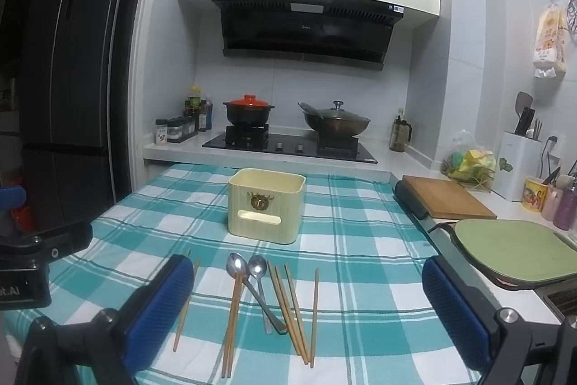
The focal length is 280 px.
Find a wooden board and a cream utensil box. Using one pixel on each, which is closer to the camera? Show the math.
Wooden board: at (445, 199), depth ≈ 73.8 cm
Cream utensil box: at (264, 200), depth ≈ 57.3 cm
Compare the depths: 57.3 < 73.8
Closer: cream utensil box
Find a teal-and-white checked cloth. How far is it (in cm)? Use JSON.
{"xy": [390, 380], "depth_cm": 27.9}
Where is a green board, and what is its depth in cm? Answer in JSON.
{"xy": [523, 253], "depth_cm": 45.9}
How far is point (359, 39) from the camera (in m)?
1.288
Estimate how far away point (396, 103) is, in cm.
154.0
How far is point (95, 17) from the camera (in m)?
0.800
